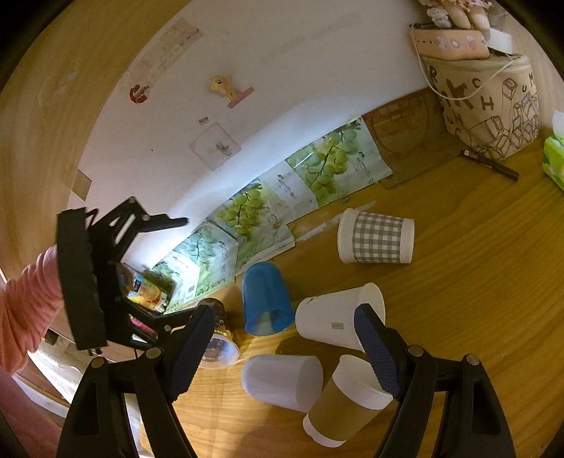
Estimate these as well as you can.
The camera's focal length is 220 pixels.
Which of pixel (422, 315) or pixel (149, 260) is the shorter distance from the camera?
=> pixel (422, 315)
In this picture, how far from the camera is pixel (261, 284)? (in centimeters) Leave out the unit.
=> 30.6
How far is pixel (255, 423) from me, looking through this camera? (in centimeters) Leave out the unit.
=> 23.4
